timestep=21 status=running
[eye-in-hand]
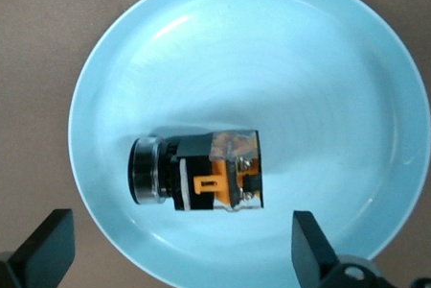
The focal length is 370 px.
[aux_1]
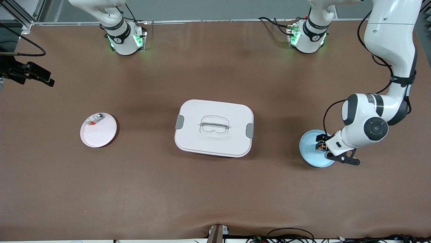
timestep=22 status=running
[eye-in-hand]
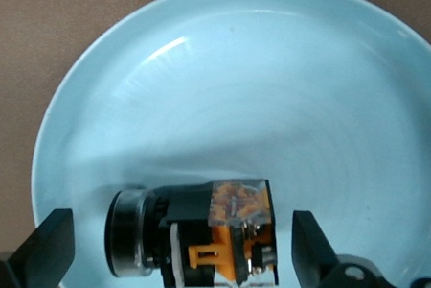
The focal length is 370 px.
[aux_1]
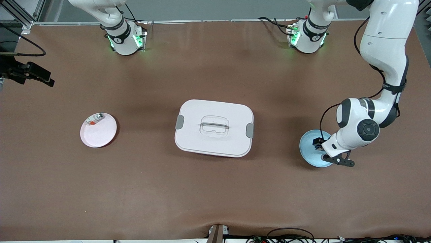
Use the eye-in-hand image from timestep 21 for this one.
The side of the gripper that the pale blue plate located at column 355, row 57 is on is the right.
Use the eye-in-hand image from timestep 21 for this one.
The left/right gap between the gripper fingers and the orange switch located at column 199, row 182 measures 0.3 inches to the right.
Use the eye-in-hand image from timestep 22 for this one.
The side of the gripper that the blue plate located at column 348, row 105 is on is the right.
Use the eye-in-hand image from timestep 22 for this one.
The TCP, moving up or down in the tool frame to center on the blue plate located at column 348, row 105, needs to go 2.2 inches up.
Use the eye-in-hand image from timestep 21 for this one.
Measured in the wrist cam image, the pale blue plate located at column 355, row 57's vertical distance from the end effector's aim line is 3.0 inches up.
